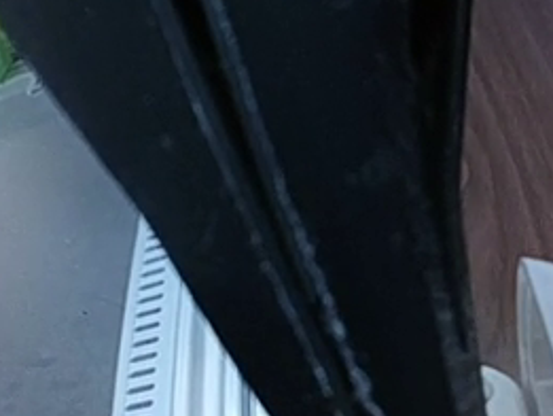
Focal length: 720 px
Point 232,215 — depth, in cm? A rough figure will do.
5 cm
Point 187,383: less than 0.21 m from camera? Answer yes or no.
no
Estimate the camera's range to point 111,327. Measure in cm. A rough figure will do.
44 cm
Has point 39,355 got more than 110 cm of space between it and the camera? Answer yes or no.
no
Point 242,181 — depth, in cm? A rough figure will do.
5 cm
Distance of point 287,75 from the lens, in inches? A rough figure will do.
2 in
